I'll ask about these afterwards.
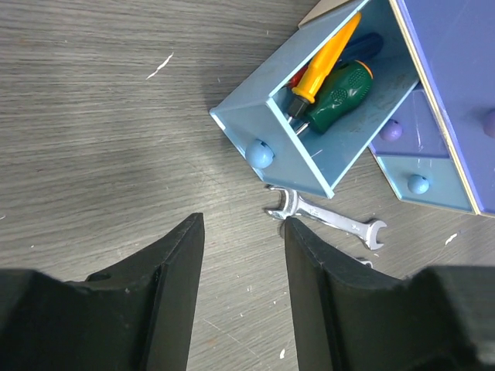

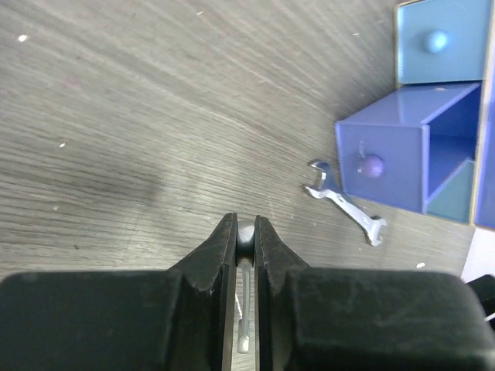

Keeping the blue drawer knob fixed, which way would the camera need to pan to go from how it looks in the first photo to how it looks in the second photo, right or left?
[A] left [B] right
[A]
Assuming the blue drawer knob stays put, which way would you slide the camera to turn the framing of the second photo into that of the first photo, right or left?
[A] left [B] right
[B]
